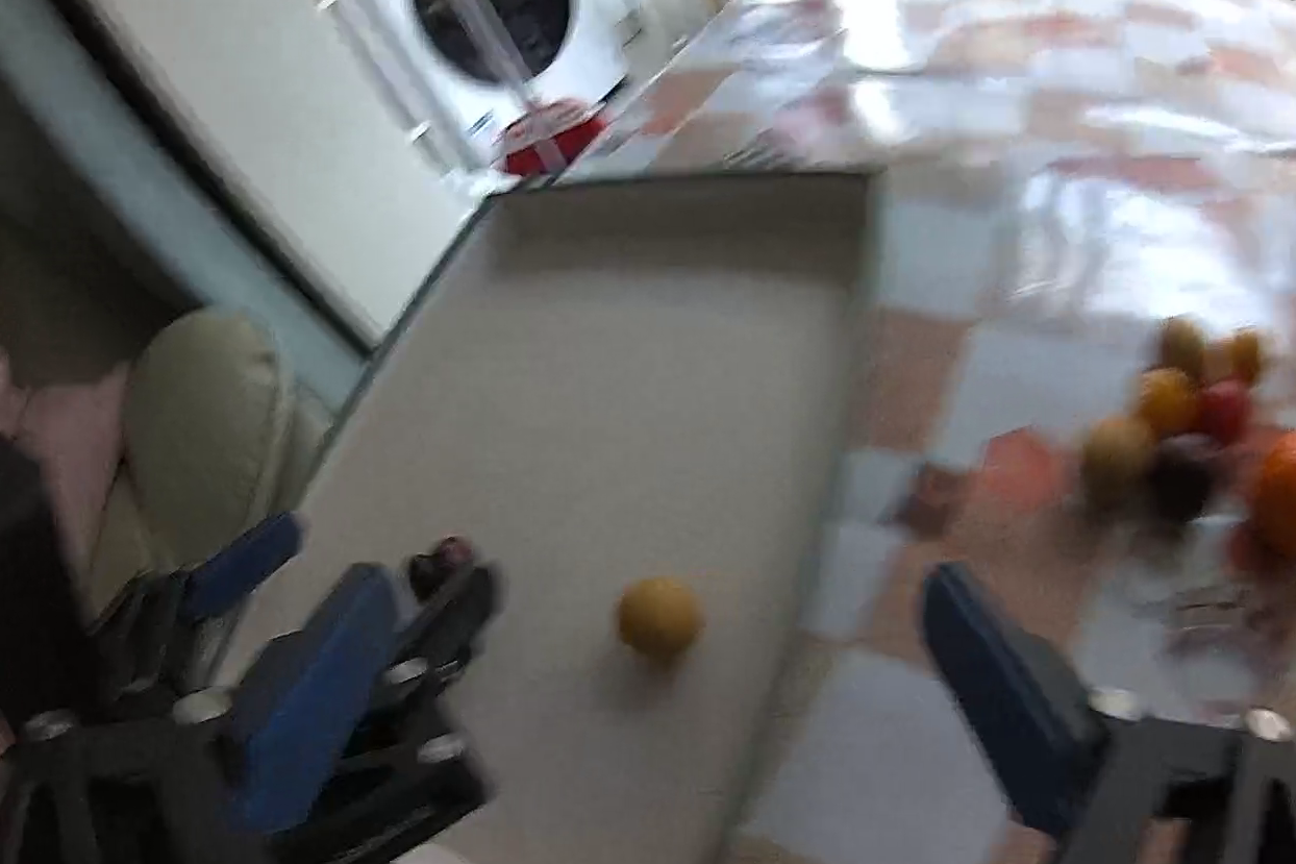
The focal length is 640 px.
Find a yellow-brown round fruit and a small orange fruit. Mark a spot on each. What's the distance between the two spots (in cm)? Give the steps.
Yellow-brown round fruit: at (658, 615), depth ≈ 16.7 cm
Small orange fruit: at (1168, 403), depth ≈ 15.1 cm
Difference across the image ≈ 16.7 cm
Depth difference = 16.7 − 15.1 = 1.6 cm
Distance = √(difference across the image² + depth difference²) = √(16.7² + 1.6²) = 16.8 cm
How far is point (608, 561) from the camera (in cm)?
20.6
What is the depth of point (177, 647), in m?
0.140
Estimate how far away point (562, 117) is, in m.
1.220
